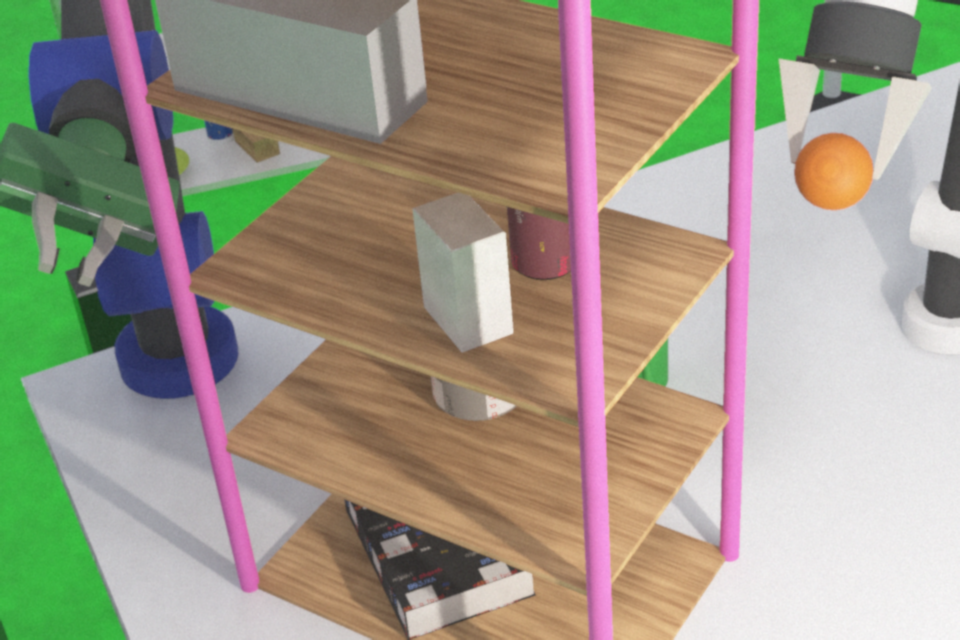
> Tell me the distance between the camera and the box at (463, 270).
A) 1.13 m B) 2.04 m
A
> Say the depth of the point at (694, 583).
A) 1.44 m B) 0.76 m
A
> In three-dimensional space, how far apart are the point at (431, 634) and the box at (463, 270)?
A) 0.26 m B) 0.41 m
B
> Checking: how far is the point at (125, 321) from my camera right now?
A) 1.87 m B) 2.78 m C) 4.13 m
B
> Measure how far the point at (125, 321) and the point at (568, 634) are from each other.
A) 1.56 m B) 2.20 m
A
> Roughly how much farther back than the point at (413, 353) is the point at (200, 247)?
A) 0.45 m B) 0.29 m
A
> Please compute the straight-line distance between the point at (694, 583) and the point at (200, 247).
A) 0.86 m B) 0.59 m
B
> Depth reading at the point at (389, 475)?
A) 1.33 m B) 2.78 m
A
